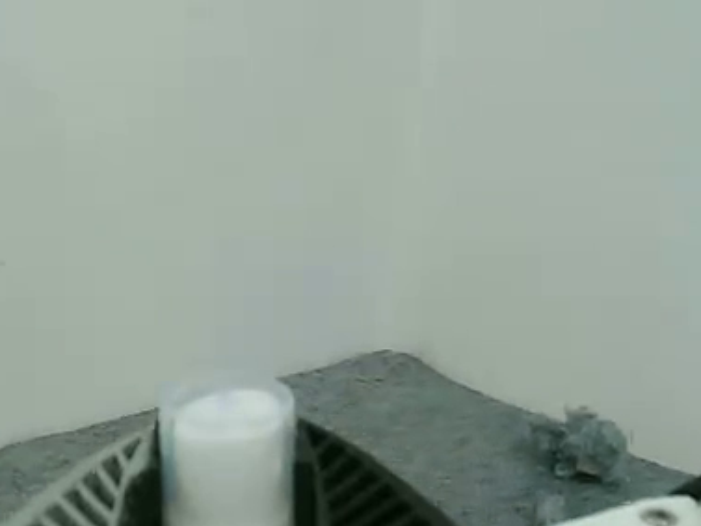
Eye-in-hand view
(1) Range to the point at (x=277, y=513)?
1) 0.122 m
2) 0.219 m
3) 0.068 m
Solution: 1
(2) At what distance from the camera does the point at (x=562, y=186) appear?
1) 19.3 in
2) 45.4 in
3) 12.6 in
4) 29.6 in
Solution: 4
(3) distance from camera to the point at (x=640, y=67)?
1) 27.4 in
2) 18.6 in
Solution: 1
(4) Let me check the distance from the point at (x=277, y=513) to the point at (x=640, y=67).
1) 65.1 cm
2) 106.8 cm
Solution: 1
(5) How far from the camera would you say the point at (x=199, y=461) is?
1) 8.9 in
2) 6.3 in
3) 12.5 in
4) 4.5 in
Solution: 4
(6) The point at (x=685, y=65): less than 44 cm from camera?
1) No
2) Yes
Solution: 1
